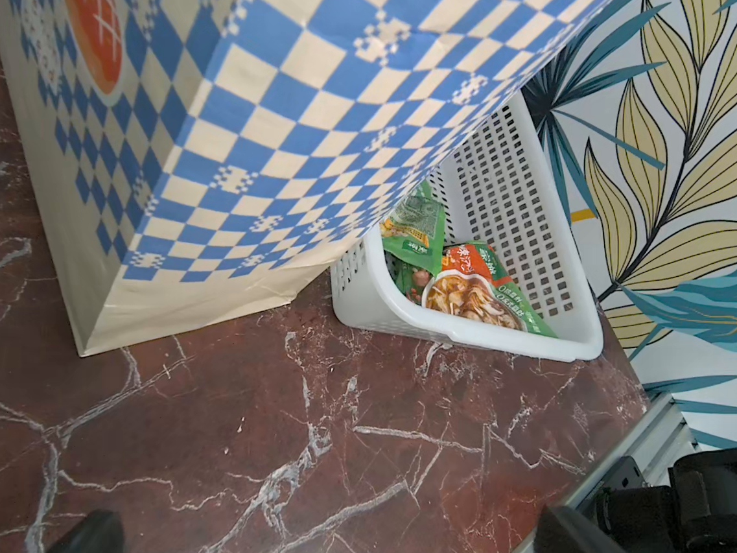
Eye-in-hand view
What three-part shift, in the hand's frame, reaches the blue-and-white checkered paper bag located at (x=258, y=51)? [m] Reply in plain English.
Along the gripper's own axes, the blue-and-white checkered paper bag is offset from the fingertips by 0.016 m to the left, 0.086 m up and 0.049 m forward.
